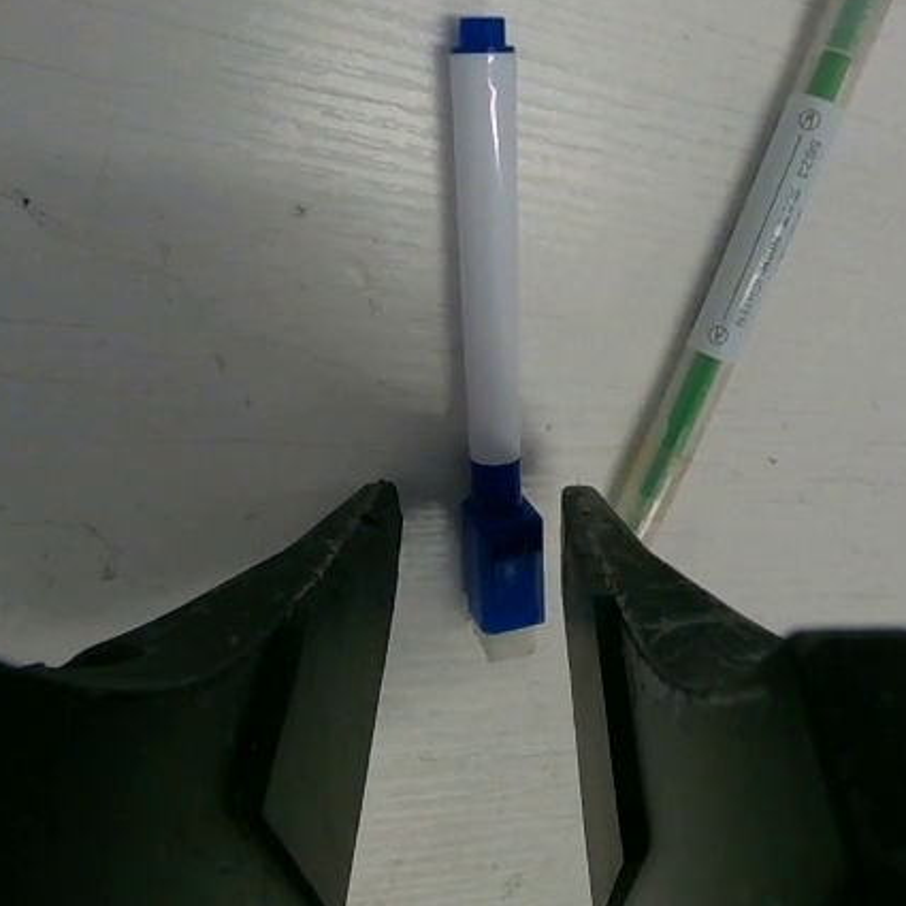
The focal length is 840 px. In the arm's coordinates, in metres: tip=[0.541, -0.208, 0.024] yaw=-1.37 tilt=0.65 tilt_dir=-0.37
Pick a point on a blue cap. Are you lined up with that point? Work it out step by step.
Blue cap: pixel (502, 527)
Going straight down, the gripper lands at: (476, 503)
Offset right in the image ~ 0.003 m
Offset up in the image ~ -0.003 m
Image right, in the arm's axes = (cos(yaw), sin(yaw)) = (cos(-1.37), sin(-1.37)) = (0.199, -0.980)
Image up, in the arm's axes = (-sin(yaw), cos(yaw)) = (0.980, 0.199)
Move = offset right * image right + offset up * image up = 0.003 * (0.199, -0.980) + (-0.003) * (0.980, 0.199) = (-0.002, -0.004) m
Goal = tip + move = (0.541, -0.208) + (-0.002, -0.004) = (0.539, -0.212) m
Distance to move = sqrt((-0.002)**2 + (-0.004)**2) = 0.004 m
Lined up (within 0.02 m)? 0.004 < 0.02, so yes
